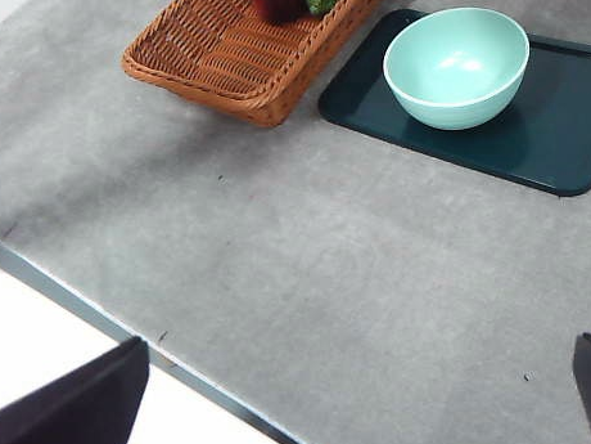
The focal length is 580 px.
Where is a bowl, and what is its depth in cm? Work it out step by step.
Pixel: (455, 64)
Opposite edges: (397, 98), (524, 34)
Span in pixels = sqrt((524 - 397)^2 + (98 - 34)^2) = 142 px
Real span: about 11.8 cm
Distance = focal length * real span / span in pixels = 580 * 11.8 / 142 = 48.2 cm
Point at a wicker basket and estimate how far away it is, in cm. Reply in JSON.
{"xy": [206, 49], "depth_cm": 63.4}
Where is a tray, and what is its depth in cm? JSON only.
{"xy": [551, 144], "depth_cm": 48.0}
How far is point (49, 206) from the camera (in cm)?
56.3
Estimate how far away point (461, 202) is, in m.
0.47
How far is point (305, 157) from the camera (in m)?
0.53
